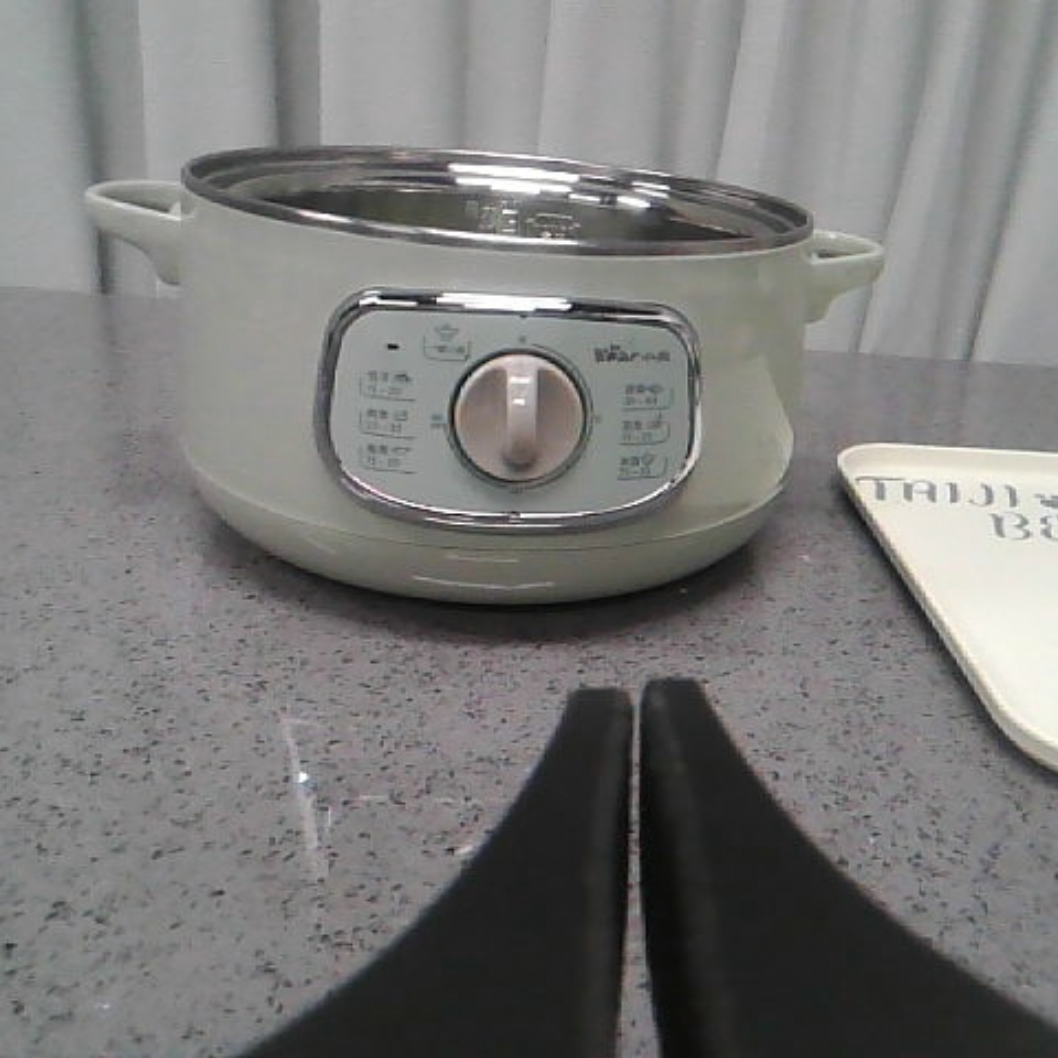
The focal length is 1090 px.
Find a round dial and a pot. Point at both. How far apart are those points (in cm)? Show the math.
Round dial: at (516, 408), depth ≈ 31.4 cm
Pot: at (483, 375), depth ≈ 31.8 cm
Gap across the image ≈ 1.4 cm
Depth gap = 31.8 - 31.4 = 0.4 cm
Straight-line distance = √(gap across the image² + depth gap²) = √(1.4² + 0.4²) = 1.5 cm
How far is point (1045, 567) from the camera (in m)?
0.451
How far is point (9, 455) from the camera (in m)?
0.480
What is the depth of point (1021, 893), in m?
0.277
